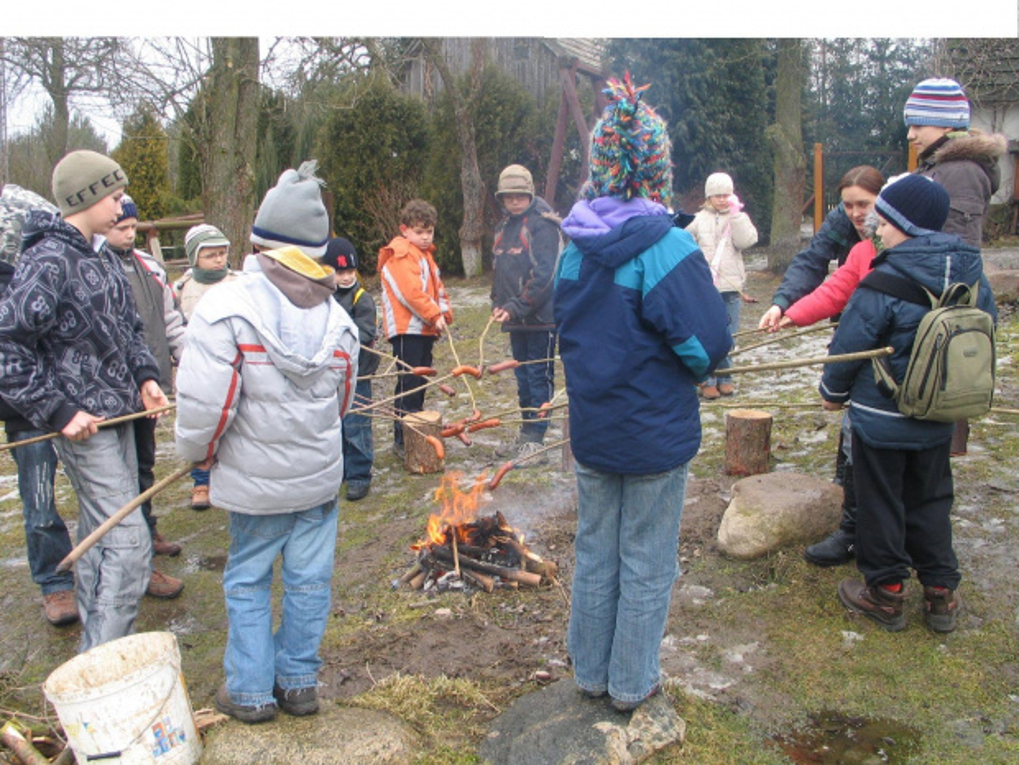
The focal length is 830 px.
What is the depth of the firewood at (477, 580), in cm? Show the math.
Endpoints: (460, 572), (494, 586)
Actual size ~ 18.9 cm
Size in the image = sqrt((494 - 460)**2 + (586 - 572)**2) = 37 px
Depth = focal length * actual size / size in the image = 830 * 18.9 / 37 = 424.0 cm
